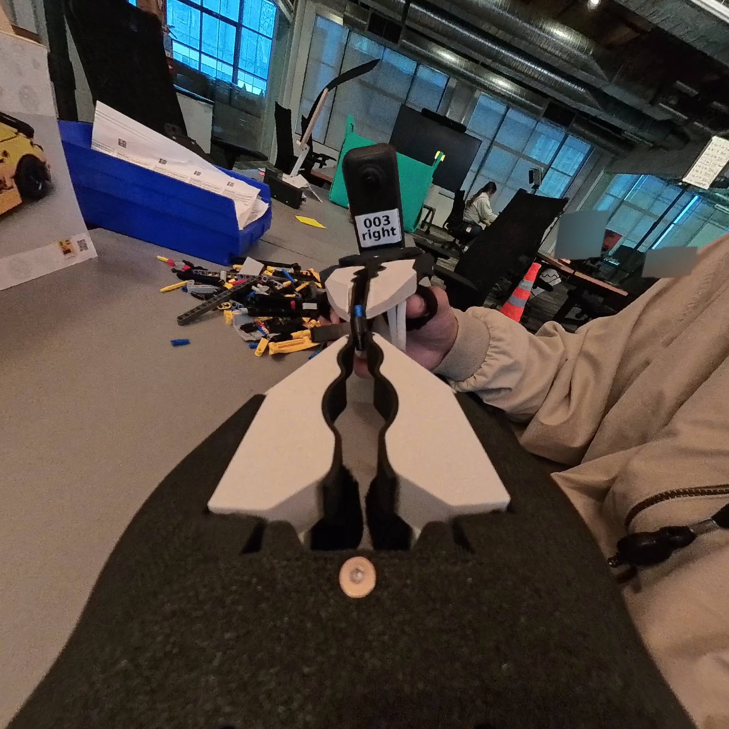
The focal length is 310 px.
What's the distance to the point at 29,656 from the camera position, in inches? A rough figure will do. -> About 5 in from the camera.
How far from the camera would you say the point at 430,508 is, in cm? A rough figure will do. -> 7 cm from the camera.
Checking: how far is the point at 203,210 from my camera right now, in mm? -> I'd estimate 429 mm.
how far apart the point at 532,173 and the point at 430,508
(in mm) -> Best guess: 6408 mm.
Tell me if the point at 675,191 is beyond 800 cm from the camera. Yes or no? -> No
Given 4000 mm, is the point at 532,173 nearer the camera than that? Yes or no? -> No
